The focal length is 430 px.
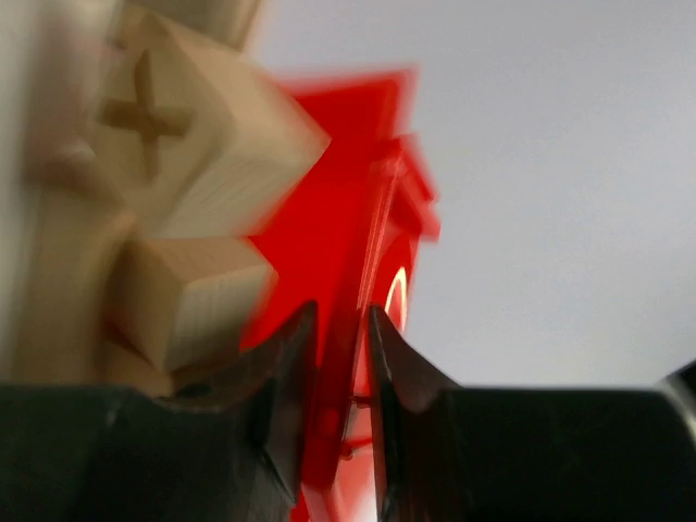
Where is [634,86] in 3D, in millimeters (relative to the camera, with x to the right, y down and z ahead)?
(271, -168, 412)

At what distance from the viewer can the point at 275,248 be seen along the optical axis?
0.17m

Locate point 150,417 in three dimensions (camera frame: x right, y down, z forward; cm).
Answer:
(-1.6, 1.2, 3.3)

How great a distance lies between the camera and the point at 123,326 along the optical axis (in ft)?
0.37

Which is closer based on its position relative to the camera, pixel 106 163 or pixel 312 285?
pixel 106 163

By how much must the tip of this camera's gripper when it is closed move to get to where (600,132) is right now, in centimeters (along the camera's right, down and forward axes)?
(25.0, -14.6, 27.5)

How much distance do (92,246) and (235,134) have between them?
5.1 cm

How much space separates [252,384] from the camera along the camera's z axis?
78mm

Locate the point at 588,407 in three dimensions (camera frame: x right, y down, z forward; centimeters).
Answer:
(1.8, 1.2, 3.3)

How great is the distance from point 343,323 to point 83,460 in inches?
3.92

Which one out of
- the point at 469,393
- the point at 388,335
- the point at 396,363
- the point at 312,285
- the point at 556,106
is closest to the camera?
the point at 469,393

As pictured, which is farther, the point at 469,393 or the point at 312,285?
the point at 312,285

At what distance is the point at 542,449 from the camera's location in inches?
1.26

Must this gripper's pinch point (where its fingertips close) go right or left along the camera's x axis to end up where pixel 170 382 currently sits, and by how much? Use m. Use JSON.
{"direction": "left", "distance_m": 0.043}

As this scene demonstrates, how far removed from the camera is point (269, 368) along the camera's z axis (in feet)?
0.29

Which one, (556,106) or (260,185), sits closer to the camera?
(260,185)

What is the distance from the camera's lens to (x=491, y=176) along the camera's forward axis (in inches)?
16.54

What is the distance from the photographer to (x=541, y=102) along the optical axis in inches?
15.61

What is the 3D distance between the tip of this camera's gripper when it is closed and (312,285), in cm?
2.0

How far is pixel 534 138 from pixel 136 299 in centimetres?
40.1

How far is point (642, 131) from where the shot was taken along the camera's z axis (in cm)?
43.5

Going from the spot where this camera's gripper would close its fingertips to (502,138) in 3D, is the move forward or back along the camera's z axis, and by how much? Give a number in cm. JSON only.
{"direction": "forward", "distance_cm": 25.5}

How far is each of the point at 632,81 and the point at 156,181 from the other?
1.542ft

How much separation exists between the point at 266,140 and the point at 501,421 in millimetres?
79

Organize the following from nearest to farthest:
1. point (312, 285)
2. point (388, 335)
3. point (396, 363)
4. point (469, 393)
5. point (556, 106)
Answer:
point (469, 393) < point (396, 363) < point (388, 335) < point (312, 285) < point (556, 106)

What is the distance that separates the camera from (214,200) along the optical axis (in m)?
0.10
